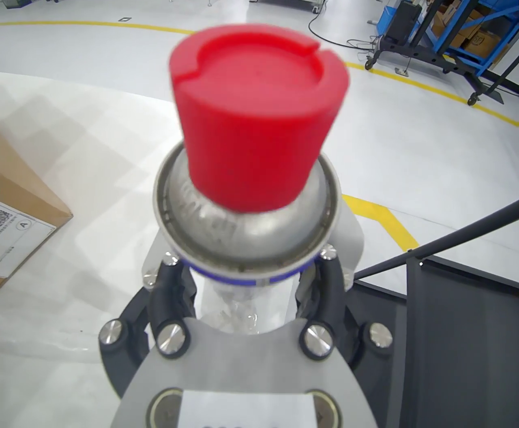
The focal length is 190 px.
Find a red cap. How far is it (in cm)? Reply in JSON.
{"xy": [258, 94], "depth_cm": 3.4}
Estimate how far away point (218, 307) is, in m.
0.186
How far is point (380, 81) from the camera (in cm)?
158.8
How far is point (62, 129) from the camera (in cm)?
28.4
